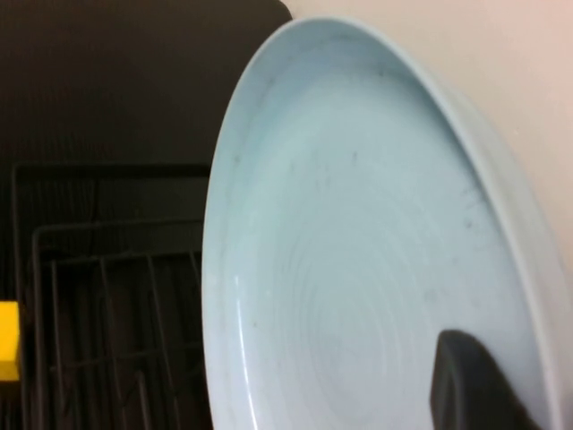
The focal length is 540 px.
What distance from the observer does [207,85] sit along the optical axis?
1.610 feet

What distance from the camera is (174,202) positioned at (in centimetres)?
41.0

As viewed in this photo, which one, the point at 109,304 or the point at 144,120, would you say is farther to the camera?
the point at 144,120

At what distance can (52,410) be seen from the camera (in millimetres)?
297

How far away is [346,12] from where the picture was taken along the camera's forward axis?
1.616 ft

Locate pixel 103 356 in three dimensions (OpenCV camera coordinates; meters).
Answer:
(-0.105, 0.075, 0.316)

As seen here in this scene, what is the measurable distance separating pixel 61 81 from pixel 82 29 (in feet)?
0.227

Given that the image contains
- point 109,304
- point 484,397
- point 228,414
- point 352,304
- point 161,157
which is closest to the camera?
point 484,397

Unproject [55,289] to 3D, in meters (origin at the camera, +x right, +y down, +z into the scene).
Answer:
(-0.136, 0.037, 0.324)

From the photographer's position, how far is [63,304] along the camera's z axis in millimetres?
326

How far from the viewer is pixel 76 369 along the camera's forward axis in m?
0.309

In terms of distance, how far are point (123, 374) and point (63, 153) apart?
183 mm

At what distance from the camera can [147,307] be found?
34.2cm

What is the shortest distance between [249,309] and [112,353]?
124 millimetres

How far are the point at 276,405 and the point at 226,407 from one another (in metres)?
0.026

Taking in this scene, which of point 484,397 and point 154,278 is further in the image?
point 154,278

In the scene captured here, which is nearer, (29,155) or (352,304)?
(352,304)

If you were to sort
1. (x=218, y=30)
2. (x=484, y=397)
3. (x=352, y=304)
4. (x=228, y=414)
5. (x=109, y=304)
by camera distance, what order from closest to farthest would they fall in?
(x=484, y=397) < (x=352, y=304) < (x=228, y=414) < (x=109, y=304) < (x=218, y=30)

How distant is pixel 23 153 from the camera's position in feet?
1.310

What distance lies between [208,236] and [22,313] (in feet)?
0.441

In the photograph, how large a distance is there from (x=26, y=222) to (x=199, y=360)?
0.496 feet

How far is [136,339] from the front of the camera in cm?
33.0

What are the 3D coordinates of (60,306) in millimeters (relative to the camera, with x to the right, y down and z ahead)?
(-133, 48, 325)
